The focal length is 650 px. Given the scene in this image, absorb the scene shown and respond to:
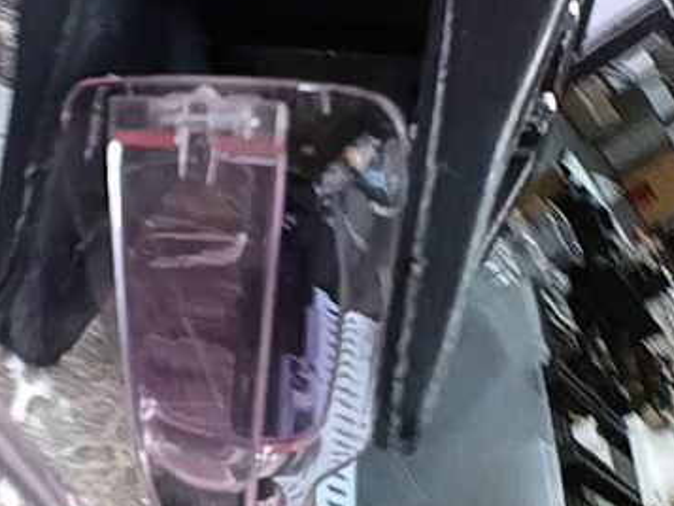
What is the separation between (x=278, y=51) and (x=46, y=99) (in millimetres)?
54

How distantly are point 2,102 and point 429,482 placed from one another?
1.294ft

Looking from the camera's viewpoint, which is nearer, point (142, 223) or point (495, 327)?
point (142, 223)

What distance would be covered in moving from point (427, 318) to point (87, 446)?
0.833ft

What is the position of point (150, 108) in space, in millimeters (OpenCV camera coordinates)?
(-20, -15, 66)

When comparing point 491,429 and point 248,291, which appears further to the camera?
point 491,429

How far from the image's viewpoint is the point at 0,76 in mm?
332

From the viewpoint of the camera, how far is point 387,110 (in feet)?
0.23

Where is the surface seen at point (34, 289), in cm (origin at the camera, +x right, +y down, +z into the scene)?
(-3.9, 0.5, 7.7)

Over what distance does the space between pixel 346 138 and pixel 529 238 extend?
0.76 metres

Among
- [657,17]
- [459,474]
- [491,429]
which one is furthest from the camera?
[657,17]

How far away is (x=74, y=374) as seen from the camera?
0.944 ft

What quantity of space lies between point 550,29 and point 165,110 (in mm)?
46

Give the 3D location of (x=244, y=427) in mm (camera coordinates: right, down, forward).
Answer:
(-11, 22, 78)

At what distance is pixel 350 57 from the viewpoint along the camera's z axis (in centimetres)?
11.8

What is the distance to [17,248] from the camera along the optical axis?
7.6 cm

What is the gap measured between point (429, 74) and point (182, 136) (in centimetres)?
2.9

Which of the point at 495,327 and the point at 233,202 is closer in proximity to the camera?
the point at 233,202

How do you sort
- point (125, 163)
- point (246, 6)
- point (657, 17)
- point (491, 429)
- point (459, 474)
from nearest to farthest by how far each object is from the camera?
1. point (125, 163)
2. point (246, 6)
3. point (459, 474)
4. point (491, 429)
5. point (657, 17)

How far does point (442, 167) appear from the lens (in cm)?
7.1

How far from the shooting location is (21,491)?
238 mm

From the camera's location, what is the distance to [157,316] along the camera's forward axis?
0.245 feet

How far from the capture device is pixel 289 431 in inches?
3.10
